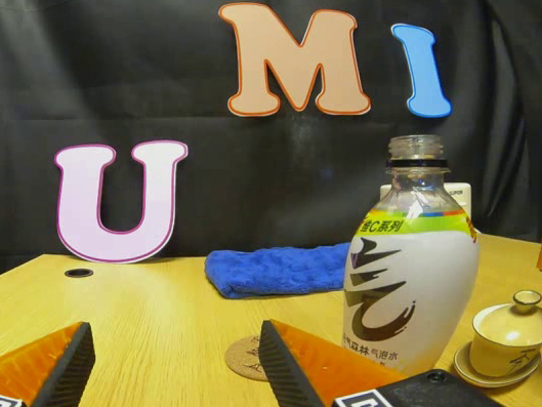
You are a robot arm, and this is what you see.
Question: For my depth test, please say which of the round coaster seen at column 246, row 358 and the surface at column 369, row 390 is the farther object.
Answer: The round coaster seen at column 246, row 358.

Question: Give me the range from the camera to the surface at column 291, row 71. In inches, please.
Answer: 27 inches.

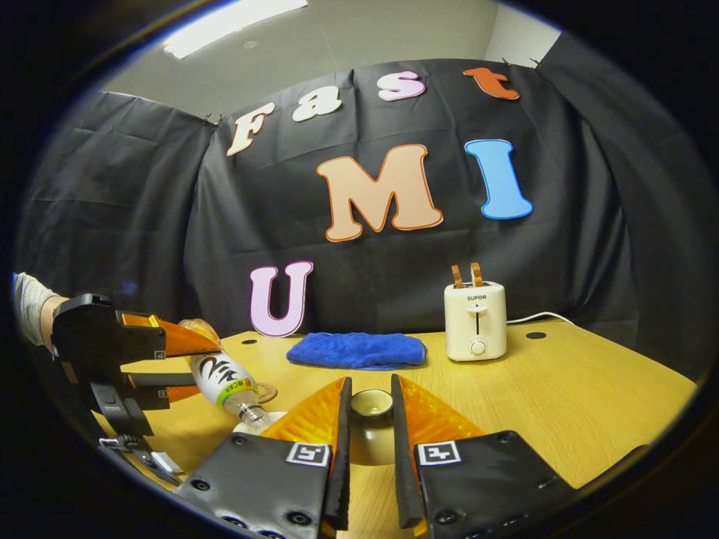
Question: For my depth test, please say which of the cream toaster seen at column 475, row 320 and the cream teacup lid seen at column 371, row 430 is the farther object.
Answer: The cream toaster.

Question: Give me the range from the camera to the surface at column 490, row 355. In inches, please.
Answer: 16 inches.

